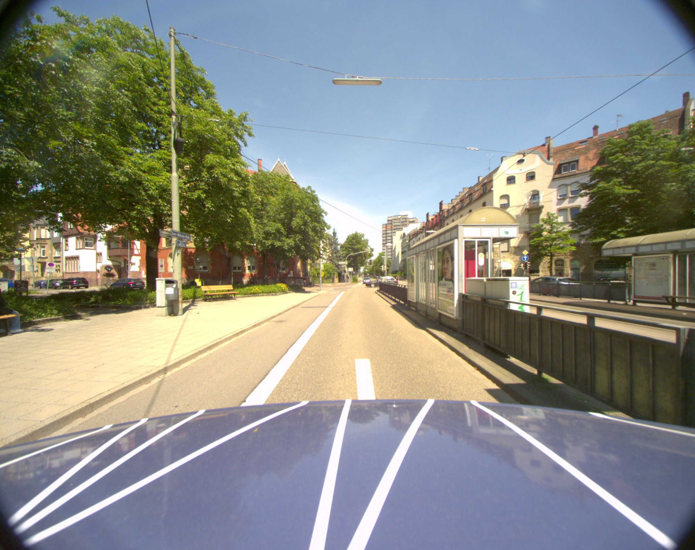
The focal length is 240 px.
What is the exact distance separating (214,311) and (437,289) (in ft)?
30.6

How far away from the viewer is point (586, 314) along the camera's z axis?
1022 centimetres

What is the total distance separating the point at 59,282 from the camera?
119ft

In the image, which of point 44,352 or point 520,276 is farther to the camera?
point 520,276

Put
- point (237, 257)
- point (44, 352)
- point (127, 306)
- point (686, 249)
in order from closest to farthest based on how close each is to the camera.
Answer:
point (44, 352) < point (686, 249) < point (127, 306) < point (237, 257)

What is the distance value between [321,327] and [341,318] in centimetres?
175

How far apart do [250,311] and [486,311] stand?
953 centimetres

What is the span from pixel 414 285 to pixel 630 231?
2342cm

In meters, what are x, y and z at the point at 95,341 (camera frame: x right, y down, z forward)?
(-6.04, 1.51, 5.81)

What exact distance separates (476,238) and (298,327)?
19.0ft

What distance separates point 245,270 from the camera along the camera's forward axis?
3575 centimetres

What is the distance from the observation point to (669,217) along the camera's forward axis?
608 inches

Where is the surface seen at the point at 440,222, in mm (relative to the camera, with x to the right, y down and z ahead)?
(23715, -14244, 63008)

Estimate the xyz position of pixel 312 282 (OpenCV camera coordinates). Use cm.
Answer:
(-624, 80, 4182)

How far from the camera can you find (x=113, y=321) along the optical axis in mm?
8029

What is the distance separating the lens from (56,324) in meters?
7.05

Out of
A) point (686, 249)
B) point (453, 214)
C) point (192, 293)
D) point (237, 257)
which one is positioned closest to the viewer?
point (686, 249)

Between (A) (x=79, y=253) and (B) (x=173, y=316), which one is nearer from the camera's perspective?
(B) (x=173, y=316)

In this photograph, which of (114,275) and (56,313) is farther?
(114,275)

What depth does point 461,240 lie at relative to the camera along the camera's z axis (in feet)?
18.5

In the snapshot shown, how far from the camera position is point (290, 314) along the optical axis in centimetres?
1093

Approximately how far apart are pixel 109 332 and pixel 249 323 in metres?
3.57

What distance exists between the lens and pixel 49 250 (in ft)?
148
